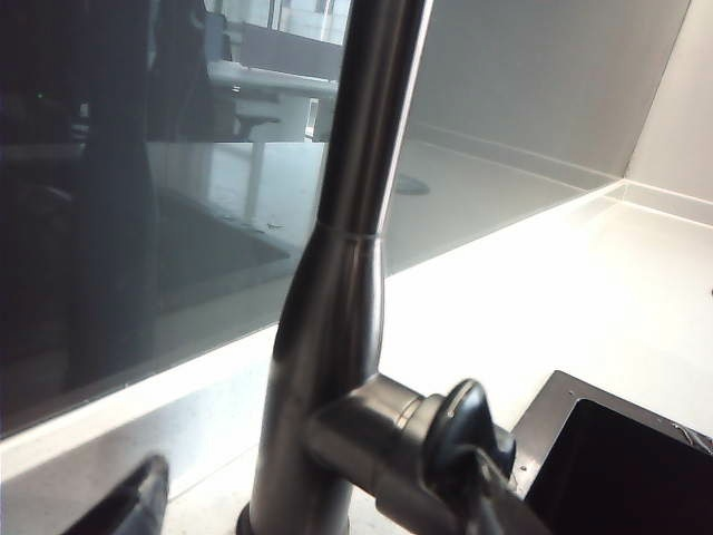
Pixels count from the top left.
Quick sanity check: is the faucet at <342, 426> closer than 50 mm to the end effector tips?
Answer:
no
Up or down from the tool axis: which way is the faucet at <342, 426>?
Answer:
down
